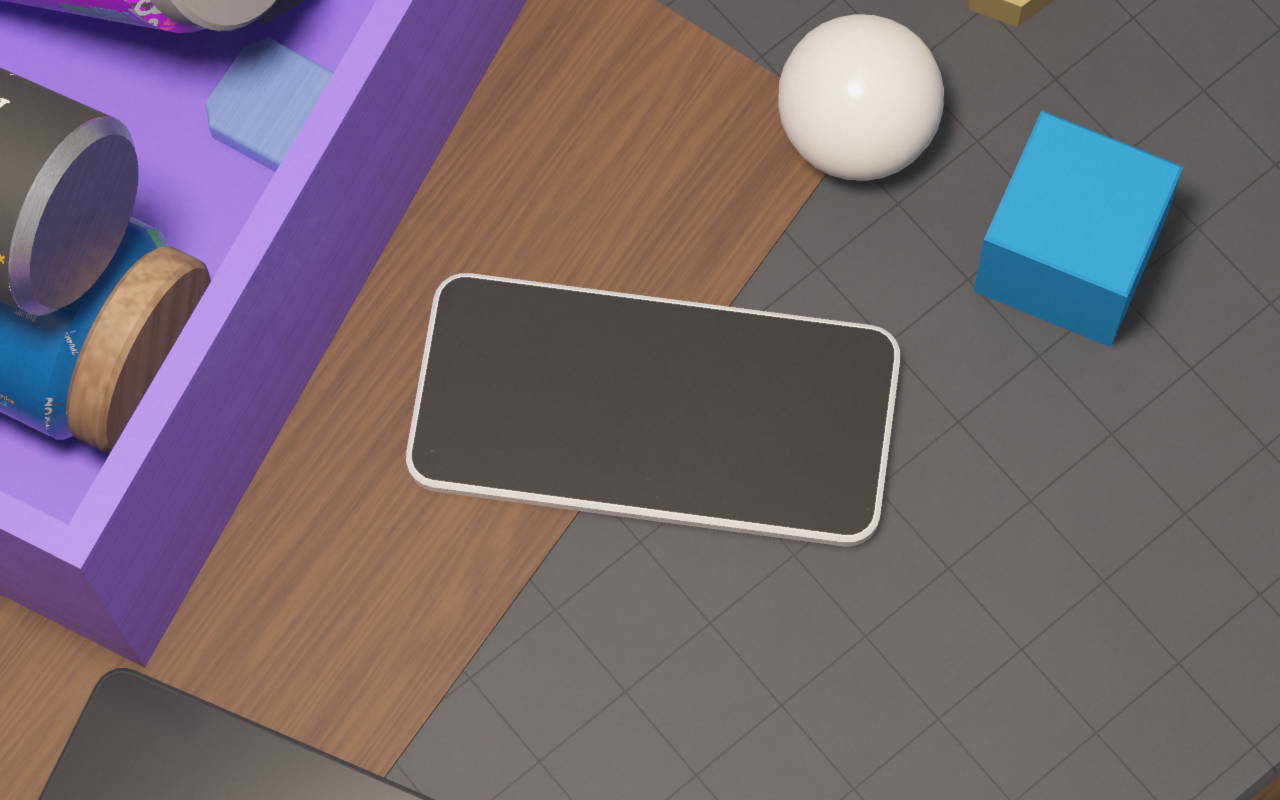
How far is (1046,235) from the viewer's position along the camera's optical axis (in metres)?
1.113

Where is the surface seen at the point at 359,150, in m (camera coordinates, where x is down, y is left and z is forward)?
(-0.081, 0.091, 1.087)

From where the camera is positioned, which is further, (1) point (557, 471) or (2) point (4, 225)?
(1) point (557, 471)

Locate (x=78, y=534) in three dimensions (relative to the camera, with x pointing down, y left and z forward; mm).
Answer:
(40, 169, 1013)

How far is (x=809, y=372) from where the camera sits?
1.142 metres

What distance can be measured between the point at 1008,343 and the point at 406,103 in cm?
22.2

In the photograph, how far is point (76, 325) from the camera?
3.543ft

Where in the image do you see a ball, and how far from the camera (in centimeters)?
[860,97], 112.5 centimeters

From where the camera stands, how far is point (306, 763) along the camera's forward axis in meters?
1.102

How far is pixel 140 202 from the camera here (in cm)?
117.4

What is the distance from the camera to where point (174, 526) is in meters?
1.081

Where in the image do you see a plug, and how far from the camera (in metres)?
[265,101], 1.170 metres

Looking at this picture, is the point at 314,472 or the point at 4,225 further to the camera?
the point at 314,472

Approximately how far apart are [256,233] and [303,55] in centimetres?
16.4

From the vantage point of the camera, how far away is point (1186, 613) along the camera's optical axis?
112.3cm

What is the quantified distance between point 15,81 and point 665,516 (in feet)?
0.853

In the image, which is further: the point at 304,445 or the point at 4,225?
the point at 304,445

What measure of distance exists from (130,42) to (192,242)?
0.264 ft

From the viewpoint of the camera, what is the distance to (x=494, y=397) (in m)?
1.142
